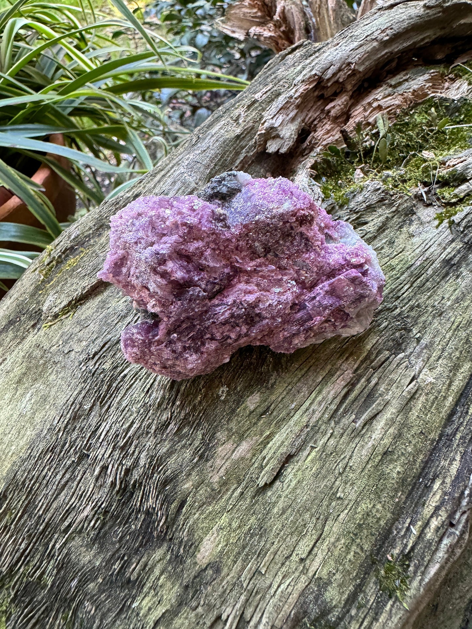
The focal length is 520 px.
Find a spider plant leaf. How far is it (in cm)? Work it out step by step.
Location: (169, 70)
Opposite edges: (104, 67), (248, 82)
Size in pixels = sqrt((248 - 104)**2 + (82 - 67)**2) = 145 px
Real size ~ 13.0 cm
Depth = focal length * real size / size in pixels = 520 * 13.0 / 145 = 46.6 cm
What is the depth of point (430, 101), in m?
0.363
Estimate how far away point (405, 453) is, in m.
0.276
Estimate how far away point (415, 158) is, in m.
0.346
